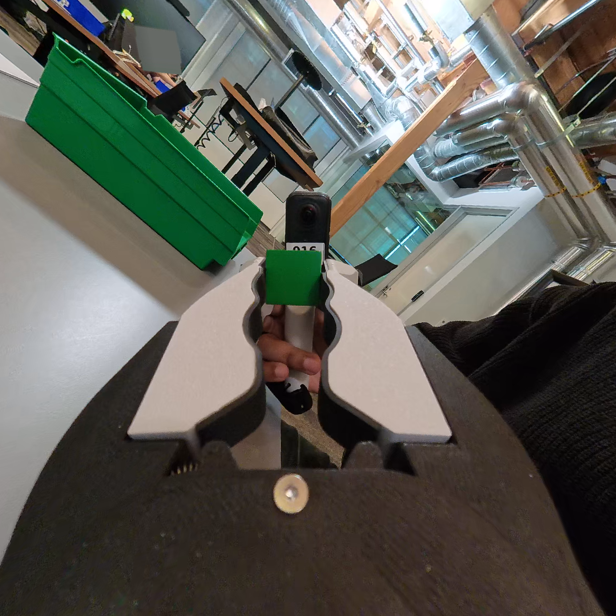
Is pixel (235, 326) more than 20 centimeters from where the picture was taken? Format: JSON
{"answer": false}
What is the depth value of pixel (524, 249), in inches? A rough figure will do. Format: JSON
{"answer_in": 117}
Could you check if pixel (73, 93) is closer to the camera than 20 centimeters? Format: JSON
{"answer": false}
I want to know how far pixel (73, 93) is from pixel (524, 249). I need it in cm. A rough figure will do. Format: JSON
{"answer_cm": 358}
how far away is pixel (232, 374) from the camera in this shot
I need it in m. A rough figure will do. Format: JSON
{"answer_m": 0.08}
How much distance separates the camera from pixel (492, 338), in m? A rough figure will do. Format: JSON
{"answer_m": 0.38}
